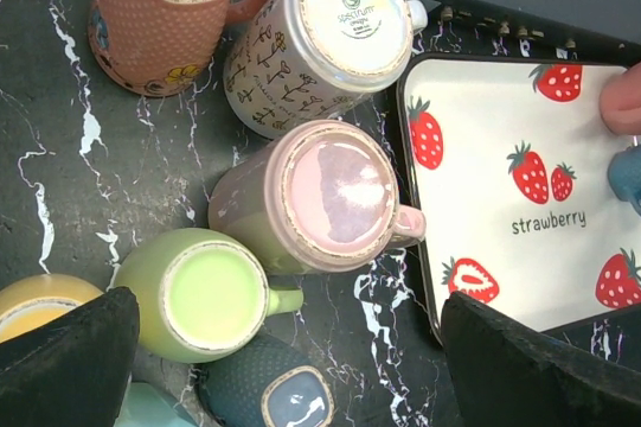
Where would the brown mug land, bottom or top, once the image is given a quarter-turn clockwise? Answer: Top
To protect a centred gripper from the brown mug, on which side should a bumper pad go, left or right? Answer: Left
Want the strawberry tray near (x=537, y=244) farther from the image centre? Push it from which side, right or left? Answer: Left
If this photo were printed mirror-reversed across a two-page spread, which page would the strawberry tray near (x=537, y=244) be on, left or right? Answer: Left
